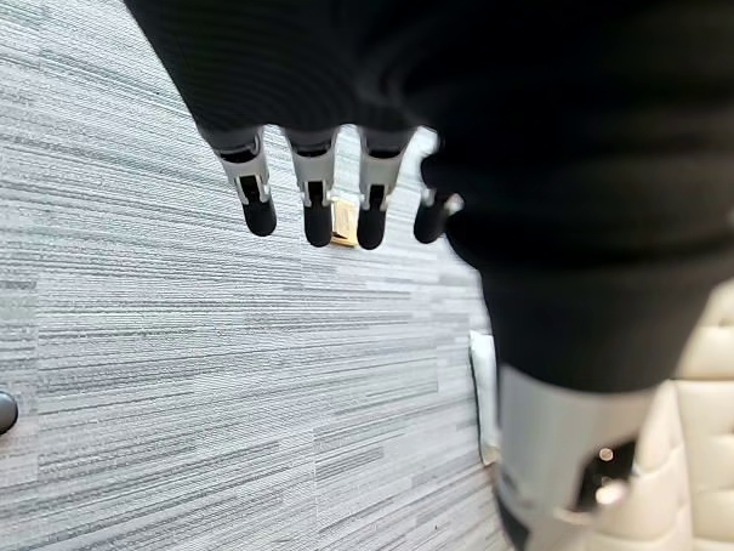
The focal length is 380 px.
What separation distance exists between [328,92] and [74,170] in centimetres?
64.2

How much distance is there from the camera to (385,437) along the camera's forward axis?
87.8 cm

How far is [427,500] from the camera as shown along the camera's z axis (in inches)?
37.11

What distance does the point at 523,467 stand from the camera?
6.8cm

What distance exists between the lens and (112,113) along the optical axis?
60.1cm

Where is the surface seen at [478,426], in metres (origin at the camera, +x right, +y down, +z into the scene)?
(0.339, 0.460, 1.124)

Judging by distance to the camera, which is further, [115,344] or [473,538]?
[473,538]

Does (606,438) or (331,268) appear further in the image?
(331,268)

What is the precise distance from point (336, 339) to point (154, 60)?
58.5 centimetres

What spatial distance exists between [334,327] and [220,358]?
24.8cm

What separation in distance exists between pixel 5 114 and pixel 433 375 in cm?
95.2

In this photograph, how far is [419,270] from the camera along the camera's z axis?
1029mm

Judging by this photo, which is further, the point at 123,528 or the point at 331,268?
the point at 331,268

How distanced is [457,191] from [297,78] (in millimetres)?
36

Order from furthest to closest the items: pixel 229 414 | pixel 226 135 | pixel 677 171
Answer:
pixel 229 414, pixel 226 135, pixel 677 171

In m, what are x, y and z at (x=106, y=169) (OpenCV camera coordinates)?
(-0.385, -0.155, 0.587)

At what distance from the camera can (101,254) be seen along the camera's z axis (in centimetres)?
56.8

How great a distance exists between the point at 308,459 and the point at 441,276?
1.966ft

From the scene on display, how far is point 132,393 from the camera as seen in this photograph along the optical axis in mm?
569

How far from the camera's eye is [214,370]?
2.143ft

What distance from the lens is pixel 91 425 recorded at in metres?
0.529

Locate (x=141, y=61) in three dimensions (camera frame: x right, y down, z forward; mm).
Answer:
(-353, -334, 631)

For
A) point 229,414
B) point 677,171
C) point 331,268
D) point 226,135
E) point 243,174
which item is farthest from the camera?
point 331,268
